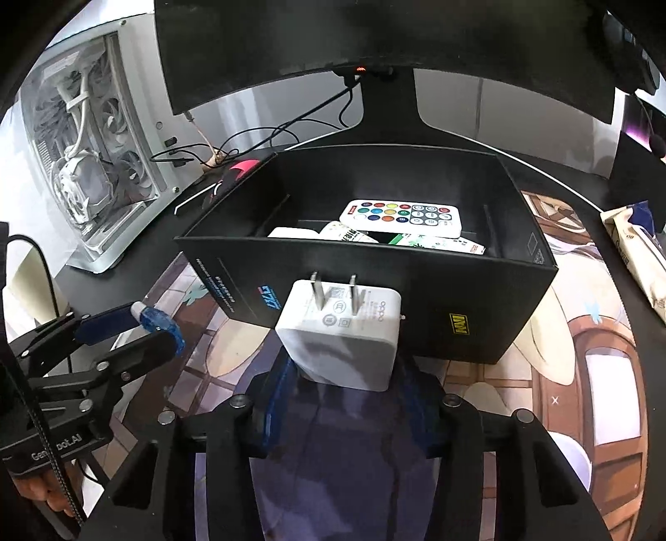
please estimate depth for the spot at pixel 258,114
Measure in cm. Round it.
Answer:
It's 46 cm away.
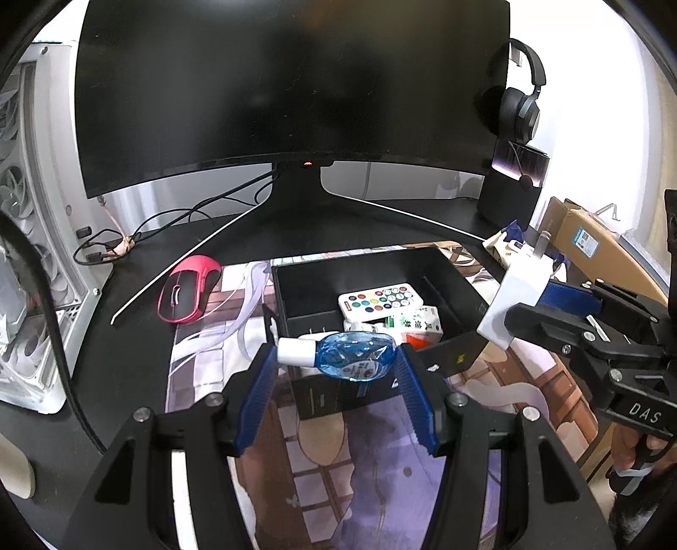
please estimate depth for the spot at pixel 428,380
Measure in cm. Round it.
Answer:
It's 9 cm away.
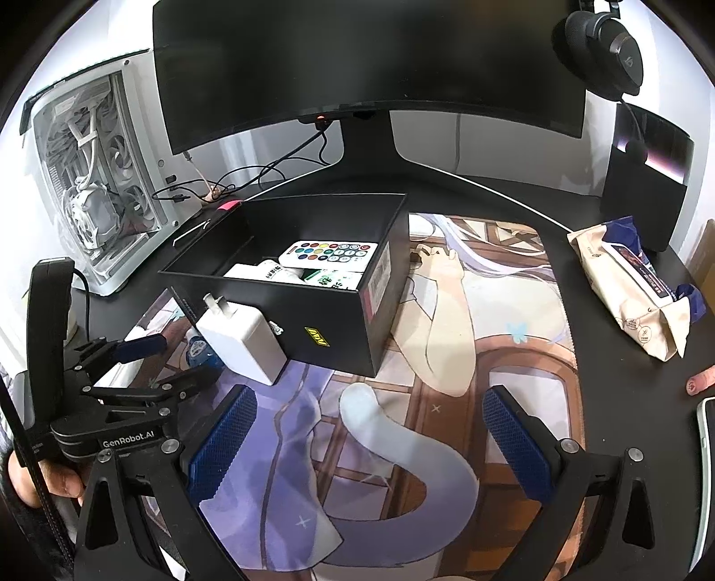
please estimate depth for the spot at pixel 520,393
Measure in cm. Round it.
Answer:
It's 15 cm away.
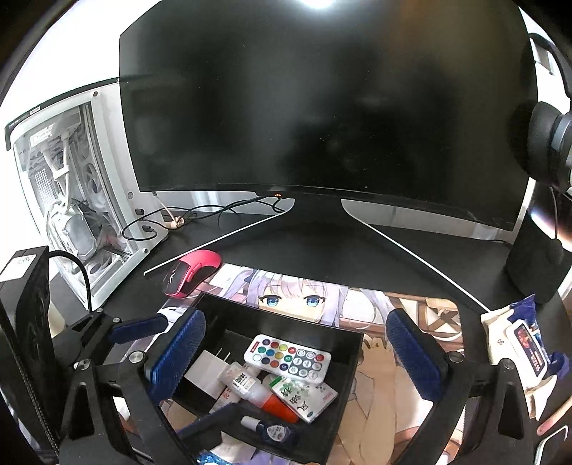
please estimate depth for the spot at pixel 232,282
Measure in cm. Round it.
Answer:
It's 34 cm away.
